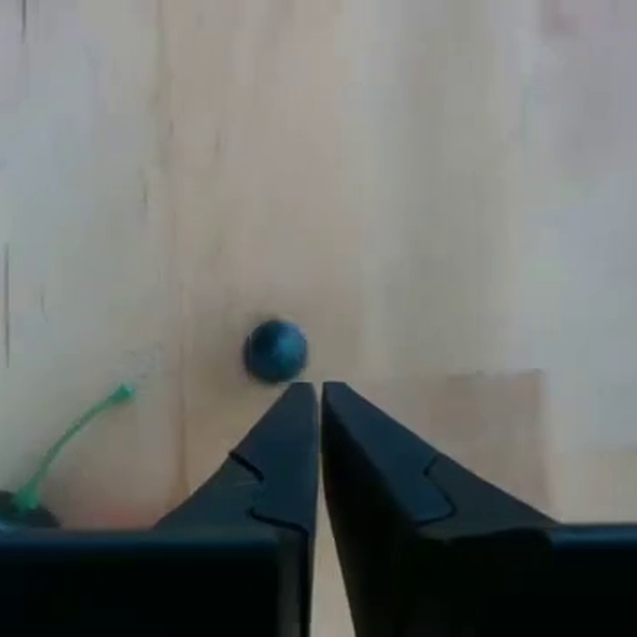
depth from camera for the small dark blue berry at (275, 351)
Use cm. No need to be exact. Answer in JSON. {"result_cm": 14}
Does the width of the small dark blue berry at (275, 351) exceed 3 cm? Answer in JSON. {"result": false}
